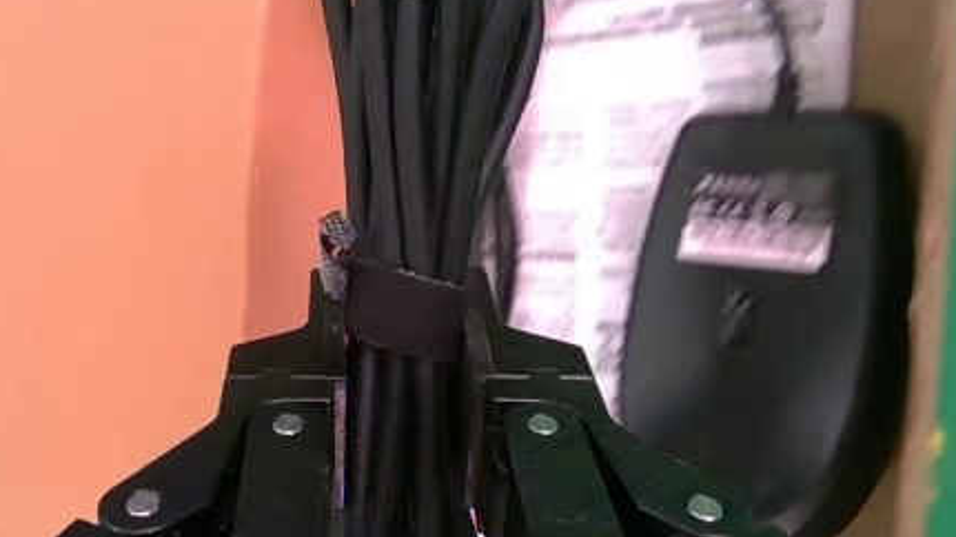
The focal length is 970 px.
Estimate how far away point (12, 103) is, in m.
0.425
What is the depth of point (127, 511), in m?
0.107
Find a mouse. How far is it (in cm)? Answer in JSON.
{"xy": [768, 316], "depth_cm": 22.5}
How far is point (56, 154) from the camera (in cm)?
40.5
